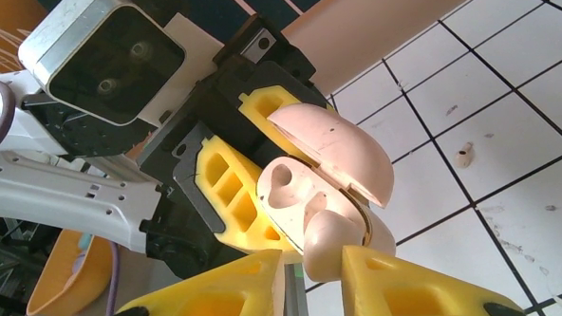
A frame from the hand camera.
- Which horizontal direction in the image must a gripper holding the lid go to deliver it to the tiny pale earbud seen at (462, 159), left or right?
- Right.
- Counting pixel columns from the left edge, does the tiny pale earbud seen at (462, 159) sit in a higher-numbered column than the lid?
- Yes.
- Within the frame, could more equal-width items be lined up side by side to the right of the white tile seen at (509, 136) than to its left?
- No.
